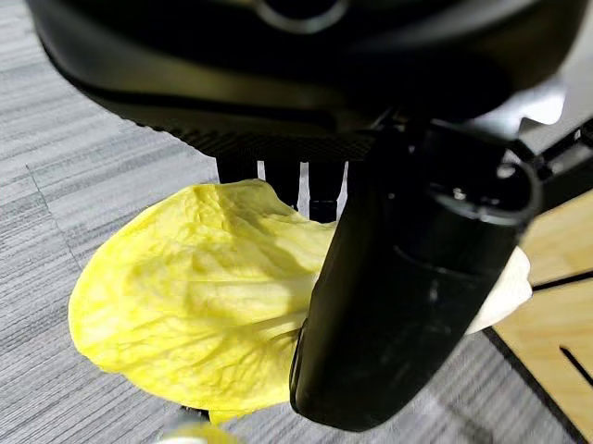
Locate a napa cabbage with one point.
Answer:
(195, 306)

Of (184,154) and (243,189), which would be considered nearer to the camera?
(243,189)

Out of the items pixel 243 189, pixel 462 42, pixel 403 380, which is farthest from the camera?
pixel 243 189

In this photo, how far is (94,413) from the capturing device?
506 millimetres

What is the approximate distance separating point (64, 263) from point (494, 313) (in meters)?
0.761

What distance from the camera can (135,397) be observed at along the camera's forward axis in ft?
1.732

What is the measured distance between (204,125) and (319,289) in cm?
4.9

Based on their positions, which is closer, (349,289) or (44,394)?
(349,289)

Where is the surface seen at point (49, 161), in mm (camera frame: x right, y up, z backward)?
(-626, 172, -681)

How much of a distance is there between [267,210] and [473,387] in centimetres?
77.0

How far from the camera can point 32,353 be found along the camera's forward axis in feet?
1.713

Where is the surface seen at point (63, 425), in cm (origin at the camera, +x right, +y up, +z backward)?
(-43.2, -33.8, -49.0)

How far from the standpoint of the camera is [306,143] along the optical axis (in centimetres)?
7.1

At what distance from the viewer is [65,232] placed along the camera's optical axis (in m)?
0.622

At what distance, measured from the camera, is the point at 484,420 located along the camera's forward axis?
0.640 metres

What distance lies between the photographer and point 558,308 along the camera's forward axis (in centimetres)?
50.2

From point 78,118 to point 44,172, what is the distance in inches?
6.81

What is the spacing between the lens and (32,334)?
534 mm
